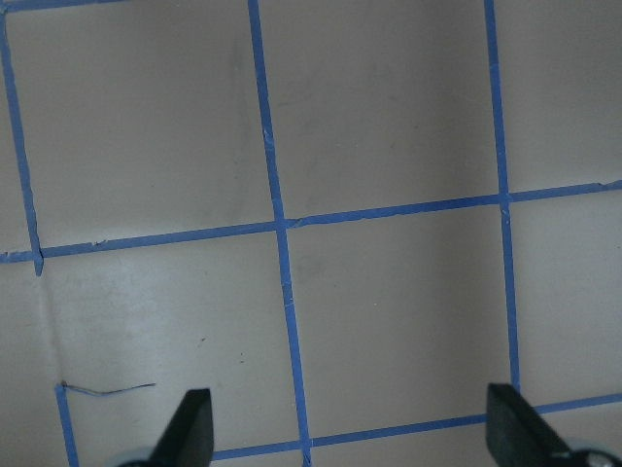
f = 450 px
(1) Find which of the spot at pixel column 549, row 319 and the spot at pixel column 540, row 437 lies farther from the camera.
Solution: the spot at pixel column 549, row 319
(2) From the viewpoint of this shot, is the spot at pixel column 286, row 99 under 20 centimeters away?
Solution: no
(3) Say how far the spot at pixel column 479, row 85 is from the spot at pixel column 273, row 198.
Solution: around 24.2 centimeters
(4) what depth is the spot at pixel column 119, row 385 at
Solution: around 47.3 centimeters
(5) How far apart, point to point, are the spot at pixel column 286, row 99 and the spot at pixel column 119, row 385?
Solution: around 34.3 centimeters
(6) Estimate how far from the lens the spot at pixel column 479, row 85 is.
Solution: around 46.4 centimeters
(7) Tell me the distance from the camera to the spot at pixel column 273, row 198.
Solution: around 46.3 centimeters
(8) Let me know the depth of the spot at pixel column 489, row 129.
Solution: around 46.9 centimeters
